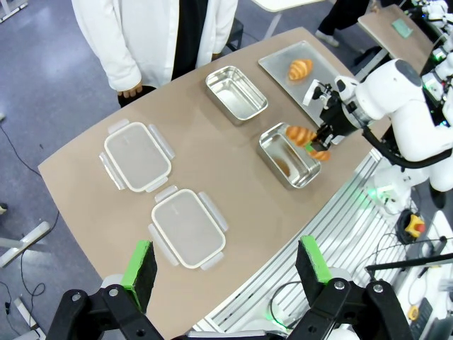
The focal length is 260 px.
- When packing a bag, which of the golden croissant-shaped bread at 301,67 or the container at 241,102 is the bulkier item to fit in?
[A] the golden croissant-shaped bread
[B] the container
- B
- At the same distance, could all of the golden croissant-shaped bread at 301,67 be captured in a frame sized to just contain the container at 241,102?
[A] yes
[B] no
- A
